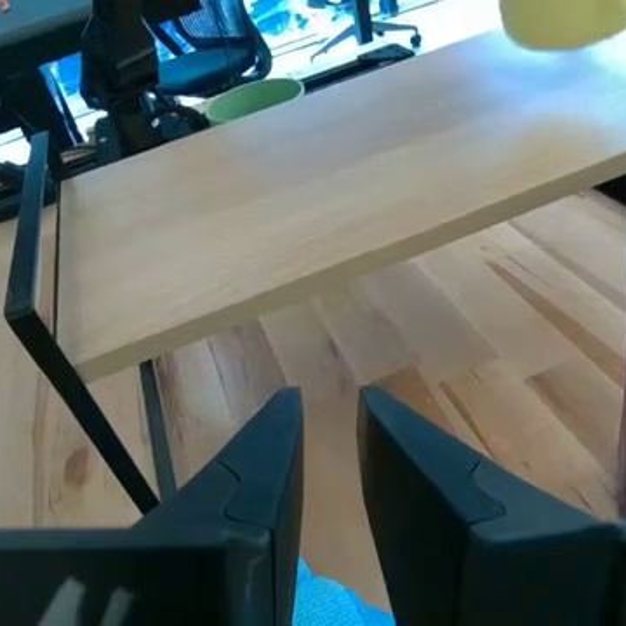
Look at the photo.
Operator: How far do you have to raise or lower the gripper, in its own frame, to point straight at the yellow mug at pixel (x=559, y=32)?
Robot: 0.089 meters up
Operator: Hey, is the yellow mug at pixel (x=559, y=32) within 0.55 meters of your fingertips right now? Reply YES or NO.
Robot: YES
